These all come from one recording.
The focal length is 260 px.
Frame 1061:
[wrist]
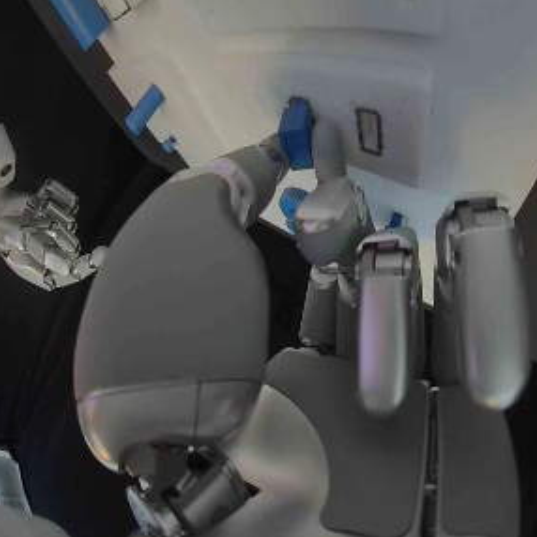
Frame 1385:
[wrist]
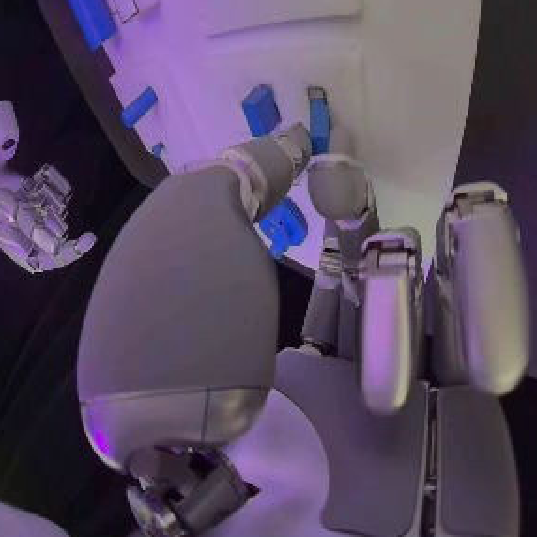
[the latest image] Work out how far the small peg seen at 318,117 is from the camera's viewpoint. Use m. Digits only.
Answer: 0.121
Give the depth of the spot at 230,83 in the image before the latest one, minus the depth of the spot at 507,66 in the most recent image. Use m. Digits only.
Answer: 0.074
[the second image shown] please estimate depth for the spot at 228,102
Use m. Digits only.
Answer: 0.170
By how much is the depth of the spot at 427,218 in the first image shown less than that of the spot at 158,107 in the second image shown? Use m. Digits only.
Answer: 0.095
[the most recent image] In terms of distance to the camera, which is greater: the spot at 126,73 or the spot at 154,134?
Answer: spot at 154,134
